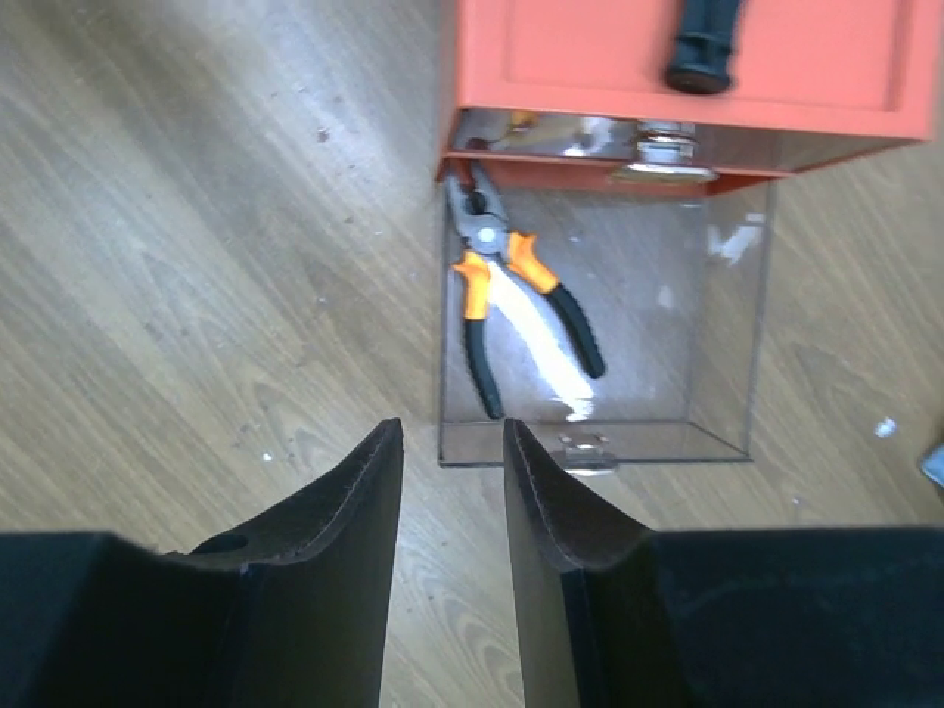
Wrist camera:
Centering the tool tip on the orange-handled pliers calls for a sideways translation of 1 centimetre to the right.
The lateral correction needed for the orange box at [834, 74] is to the right.
